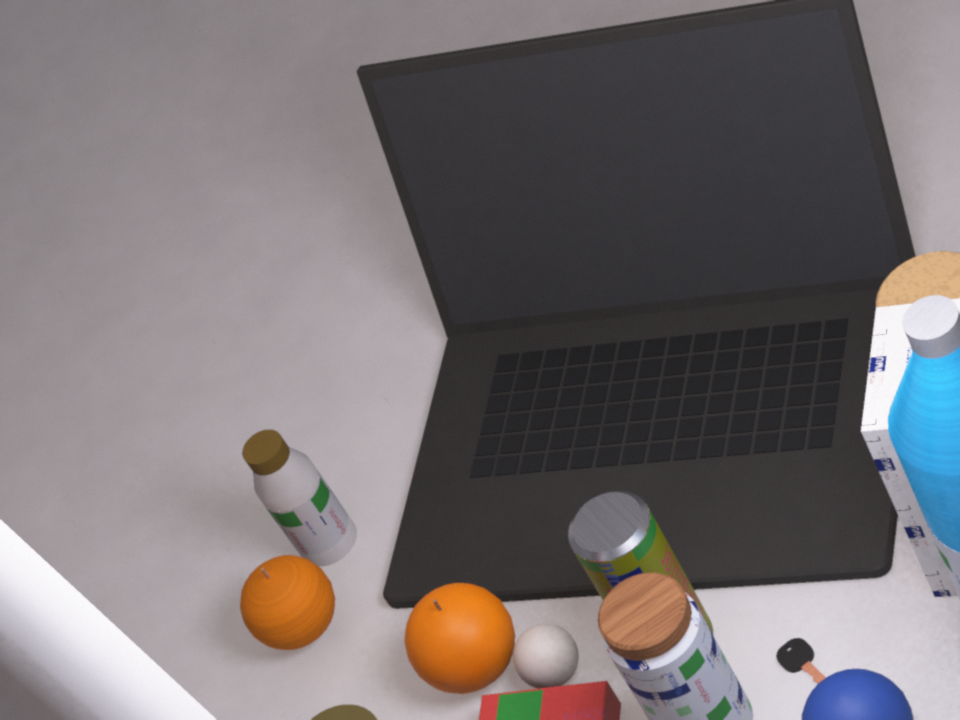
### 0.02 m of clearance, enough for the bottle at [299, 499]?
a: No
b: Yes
a

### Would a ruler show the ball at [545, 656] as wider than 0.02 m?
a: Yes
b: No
a

